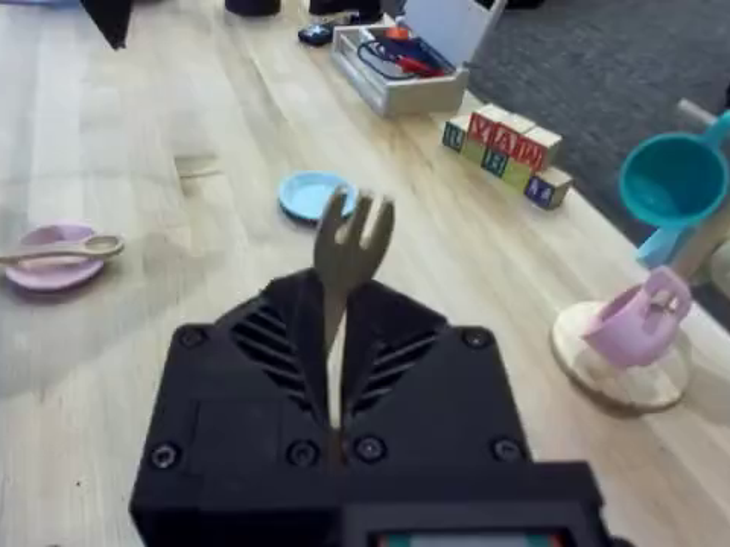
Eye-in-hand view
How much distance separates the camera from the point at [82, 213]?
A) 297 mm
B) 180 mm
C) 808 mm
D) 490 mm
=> D) 490 mm
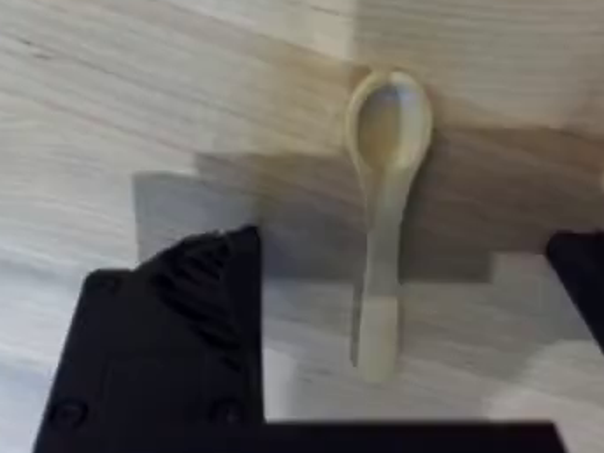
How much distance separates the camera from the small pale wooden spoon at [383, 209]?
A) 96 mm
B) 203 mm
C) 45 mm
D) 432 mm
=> B) 203 mm
